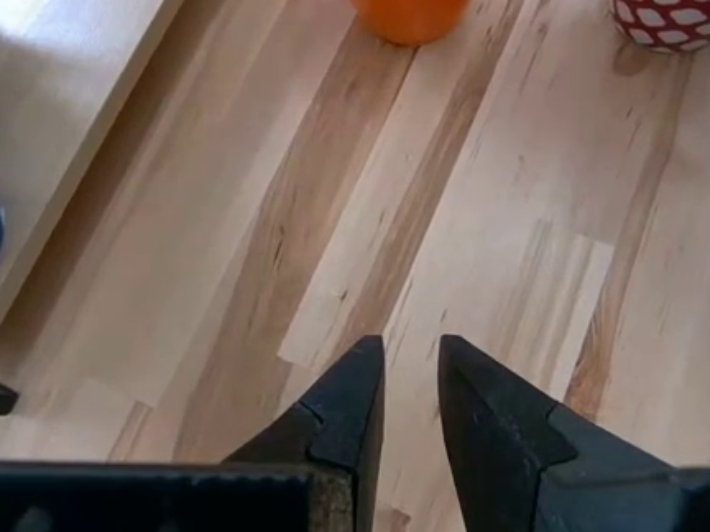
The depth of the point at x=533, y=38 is 29.2 centimetres.
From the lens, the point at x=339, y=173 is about 28.4 centimetres away.
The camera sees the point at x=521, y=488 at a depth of 6.3 centimetres.
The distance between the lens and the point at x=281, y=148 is 29.3 centimetres.
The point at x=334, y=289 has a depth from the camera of 26.7 centimetres.
